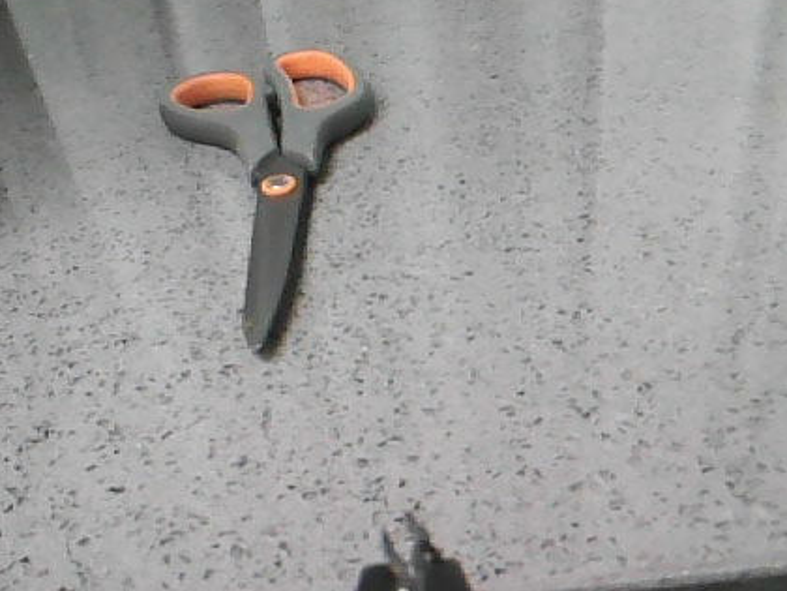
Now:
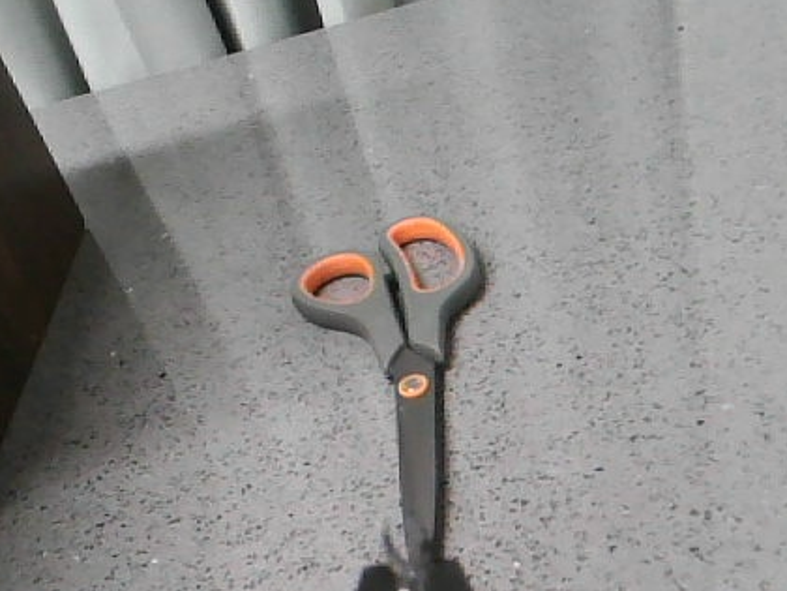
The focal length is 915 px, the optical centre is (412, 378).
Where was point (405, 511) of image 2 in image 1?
[249, 297]
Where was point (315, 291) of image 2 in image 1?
[187, 105]
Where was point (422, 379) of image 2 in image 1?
[289, 179]
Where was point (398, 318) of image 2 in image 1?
[273, 129]
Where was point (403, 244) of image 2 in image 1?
[292, 78]
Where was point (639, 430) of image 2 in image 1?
[516, 243]
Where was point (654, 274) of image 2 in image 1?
[552, 121]
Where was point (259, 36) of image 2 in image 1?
out of view
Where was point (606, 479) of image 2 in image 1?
[474, 281]
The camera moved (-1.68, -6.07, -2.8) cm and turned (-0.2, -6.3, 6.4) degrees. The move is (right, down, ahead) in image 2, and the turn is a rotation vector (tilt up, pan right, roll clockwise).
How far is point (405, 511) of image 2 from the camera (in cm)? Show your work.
Match in image 1: (249, 297)
Lens distortion: small
Without the rotation = (249, 297) rotated by (0.2, 6.3, -6.4) degrees = (343, 308)
Parallax in y = 308 - 511 = -203 px
Pixels from centre = 308 - 378 = -70 px
Depth = (focal length · move down - pixels from centre · move ahead) / parallax = (915 · (-6.07) - (-70) · (-2.8)) / (-203) = (-5554.05 - 196) / (-203) = -5750.05 / (-203) = 28.3 cm
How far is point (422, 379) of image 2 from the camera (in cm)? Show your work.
Match in image 1: (289, 179)
Lens distortion: small
Without the rotation = (289, 179) rotated by (0.2, 6.3, -6.4) degrees = (369, 187)
Parallax in y = 187 - 379 = -192 px
Pixels from centre = 187 - 378 = -191 px
Depth = (focal length · move down - pixels from centre · move ahead) / parallax = (915 · (-6.07) - (-191) · (-2.8)) / (-192) = (-5554.05 - 534.8) / (-192) = -6088.85 / (-192) = 31.7 cm
